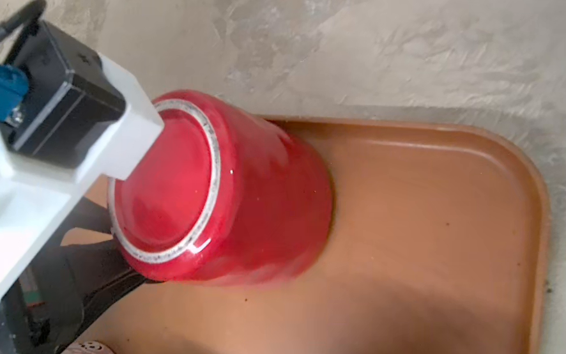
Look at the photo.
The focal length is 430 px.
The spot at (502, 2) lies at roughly 8.9 in from the camera.
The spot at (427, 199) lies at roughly 8.8 in from the camera.
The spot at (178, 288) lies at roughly 11.1 in from the camera.
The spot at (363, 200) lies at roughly 9.3 in from the camera.
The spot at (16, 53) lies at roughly 4.5 in from the camera.
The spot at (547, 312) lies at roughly 8.0 in from the camera.
